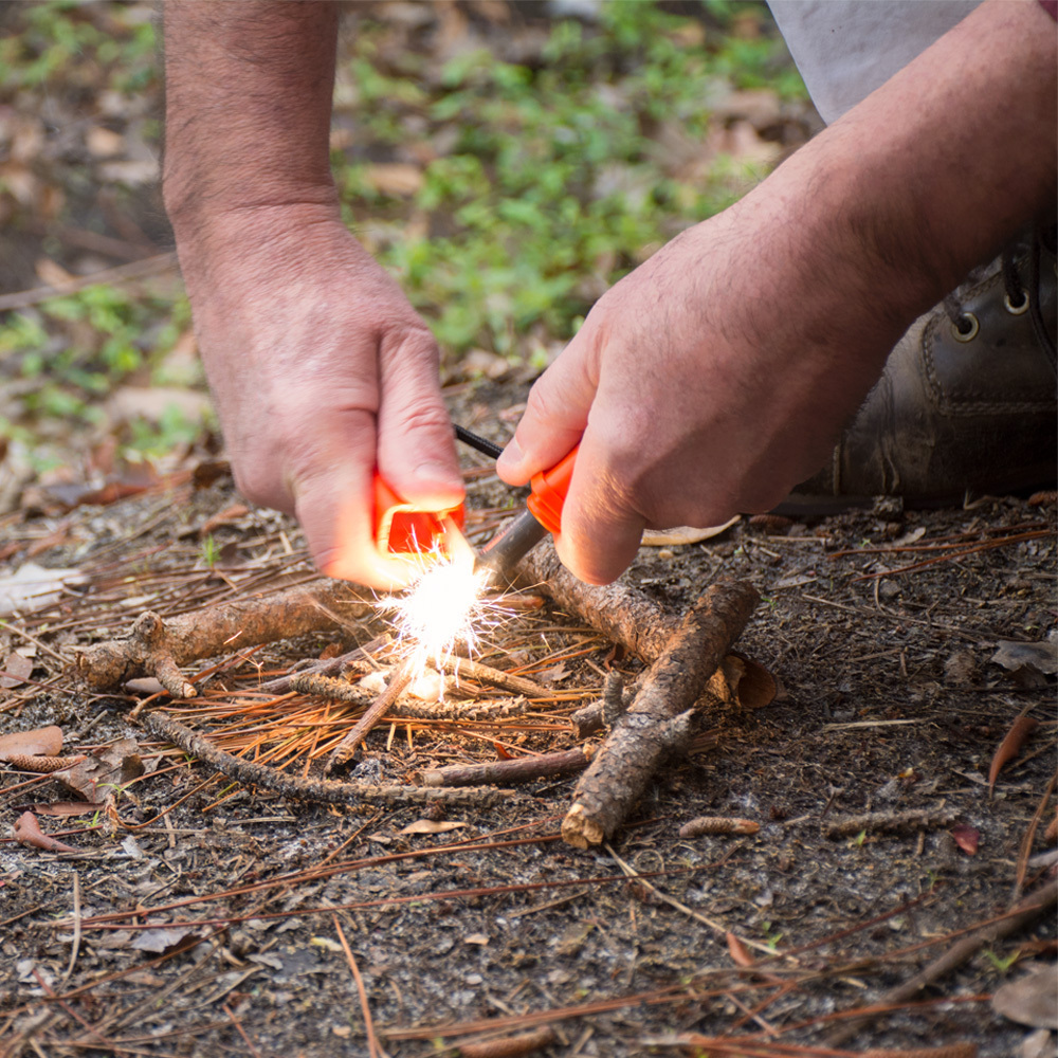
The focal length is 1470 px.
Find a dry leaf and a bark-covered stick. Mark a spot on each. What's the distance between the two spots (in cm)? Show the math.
Dry leaf: pixel (682, 534), depth: about 70.2 cm
Bark-covered stick: pixel (308, 785), depth: about 53.3 cm
Difference across the image: about 17.8 cm
Depth difference = 70.2 - 53.3 = 16.9 cm
Distance = sqrt(difference across the image^2 + depth difference^2) = sqrt(17.8^2 + 16.9^2) = 24.5 cm
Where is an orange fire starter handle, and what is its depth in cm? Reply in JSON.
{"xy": [409, 523], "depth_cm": 54.9}
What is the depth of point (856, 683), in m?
0.571
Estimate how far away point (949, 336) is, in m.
0.704
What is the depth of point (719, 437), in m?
0.503
